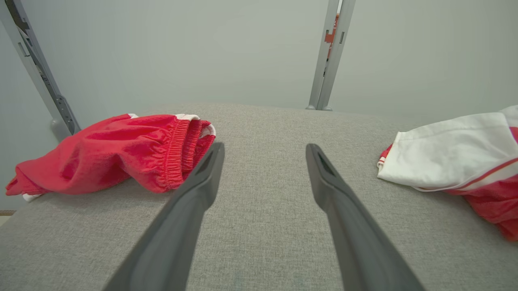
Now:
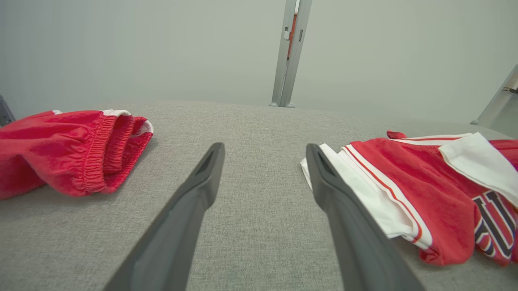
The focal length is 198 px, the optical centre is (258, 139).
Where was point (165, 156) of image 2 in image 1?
[226, 157]
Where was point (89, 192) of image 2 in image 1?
[168, 189]
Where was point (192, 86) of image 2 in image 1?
[232, 89]
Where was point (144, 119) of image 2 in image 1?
[208, 122]
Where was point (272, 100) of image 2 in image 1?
[310, 103]
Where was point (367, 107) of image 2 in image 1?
[410, 110]
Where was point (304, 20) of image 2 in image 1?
[346, 21]
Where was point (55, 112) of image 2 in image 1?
[131, 115]
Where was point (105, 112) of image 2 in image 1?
[178, 116]
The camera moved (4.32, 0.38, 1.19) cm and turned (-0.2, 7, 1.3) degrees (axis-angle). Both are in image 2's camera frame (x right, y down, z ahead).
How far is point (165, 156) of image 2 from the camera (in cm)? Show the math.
In image 1: (226, 157)
Lens distortion: small
With the camera's turn undone = (226, 157) rotated by (0.2, -7, -1.3) degrees = (201, 158)
Parallax in x = 201 - 165 = 36 px
Pixels from centre = 201 - 258 = -57 px
Depth = (focal length * move right - pixels from centre * move ahead) / parallax = (198 * 4.32 - (-57) * 1.19) / 36 = (855.36 - (-67.83)) / 36 = 923.19 / 36 = 25.6 cm
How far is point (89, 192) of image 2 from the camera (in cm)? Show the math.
In image 1: (168, 189)
Lens distortion: too large to triangulate
Depth: about 18.3 cm
